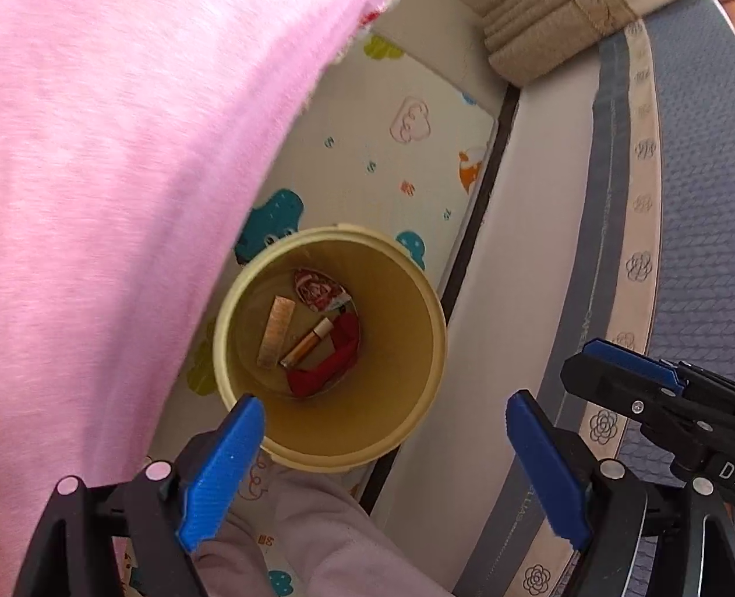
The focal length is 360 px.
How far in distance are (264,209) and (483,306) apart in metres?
0.45

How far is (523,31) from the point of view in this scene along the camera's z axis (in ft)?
2.25

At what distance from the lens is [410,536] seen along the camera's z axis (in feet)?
1.71

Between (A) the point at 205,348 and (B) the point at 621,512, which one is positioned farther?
(A) the point at 205,348

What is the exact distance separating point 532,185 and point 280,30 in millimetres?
633

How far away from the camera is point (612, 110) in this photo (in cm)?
45.7

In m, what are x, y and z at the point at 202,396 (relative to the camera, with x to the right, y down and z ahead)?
(-0.307, 0.179, 0.601)

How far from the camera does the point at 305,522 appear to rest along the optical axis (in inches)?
17.09

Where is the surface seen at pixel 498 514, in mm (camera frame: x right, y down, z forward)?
(168, 281, 384)

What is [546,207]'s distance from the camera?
0.59 metres

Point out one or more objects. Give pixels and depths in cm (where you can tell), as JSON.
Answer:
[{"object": "yellow bin", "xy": [431, 368]}, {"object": "small tube", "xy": [304, 345], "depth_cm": 64.3}, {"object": "grey rug", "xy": [721, 204]}, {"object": "patterned play mat", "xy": [413, 146], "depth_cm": 77.1}, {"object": "gold carton", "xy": [276, 331], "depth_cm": 62.7}, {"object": "red wrapper", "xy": [320, 291], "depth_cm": 66.2}]

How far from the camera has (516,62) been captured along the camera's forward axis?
76.2cm

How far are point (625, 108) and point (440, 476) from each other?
2.331 ft

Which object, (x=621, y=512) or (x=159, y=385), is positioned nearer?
(x=621, y=512)

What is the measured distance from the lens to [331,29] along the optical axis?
0.827ft

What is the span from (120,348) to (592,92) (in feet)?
2.88

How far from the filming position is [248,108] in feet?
0.64

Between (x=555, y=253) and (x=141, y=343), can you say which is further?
(x=555, y=253)
